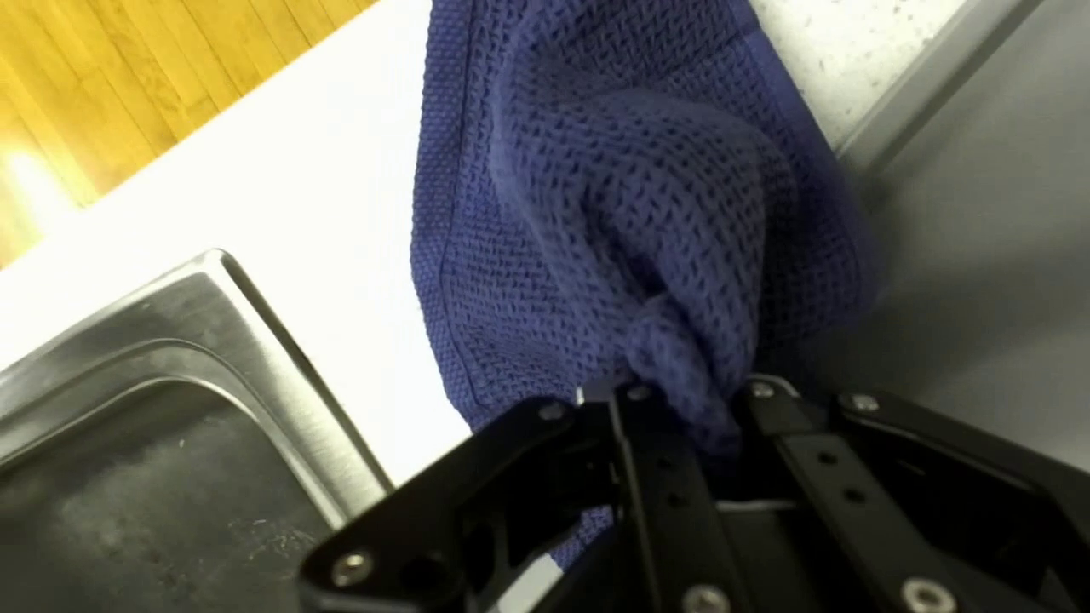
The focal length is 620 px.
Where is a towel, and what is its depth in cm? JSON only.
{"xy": [630, 205], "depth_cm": 13.9}
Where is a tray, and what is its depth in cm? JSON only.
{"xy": [996, 196], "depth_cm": 21.0}
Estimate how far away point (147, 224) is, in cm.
28.0
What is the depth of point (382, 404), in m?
0.286
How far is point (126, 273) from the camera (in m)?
0.290
